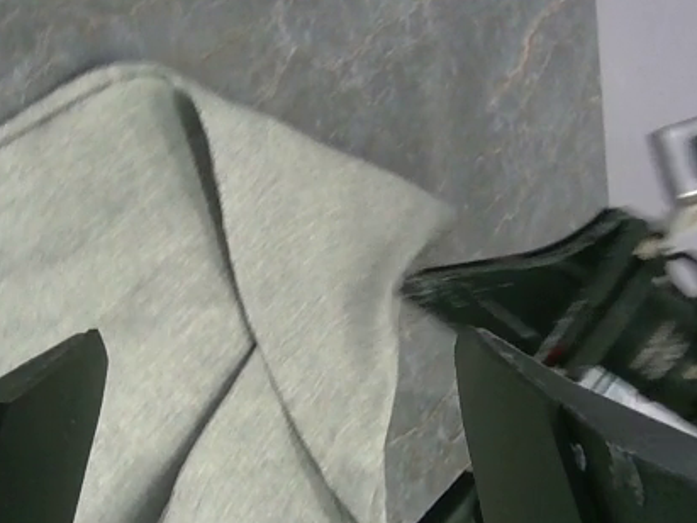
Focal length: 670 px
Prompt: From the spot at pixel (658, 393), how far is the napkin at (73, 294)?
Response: 286 millimetres

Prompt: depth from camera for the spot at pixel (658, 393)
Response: 349 millimetres

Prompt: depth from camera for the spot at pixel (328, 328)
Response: 372 millimetres

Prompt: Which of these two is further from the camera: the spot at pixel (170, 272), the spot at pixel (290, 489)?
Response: the spot at pixel (290, 489)

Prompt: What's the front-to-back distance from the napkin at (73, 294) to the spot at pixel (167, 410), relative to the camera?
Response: 39 millimetres

